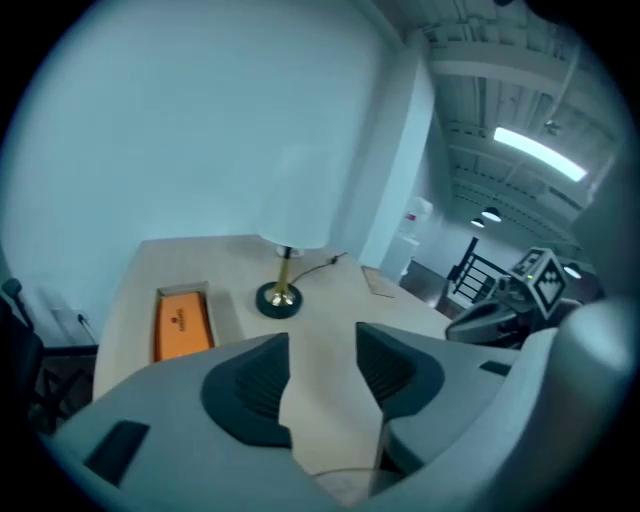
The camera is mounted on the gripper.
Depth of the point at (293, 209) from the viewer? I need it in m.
0.243 m
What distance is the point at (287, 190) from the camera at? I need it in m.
0.233 m
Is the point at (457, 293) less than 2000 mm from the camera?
no
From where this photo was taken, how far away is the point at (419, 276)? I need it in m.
3.395 m
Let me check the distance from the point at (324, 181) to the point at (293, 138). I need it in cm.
64.5 cm
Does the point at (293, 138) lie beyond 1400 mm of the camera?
no
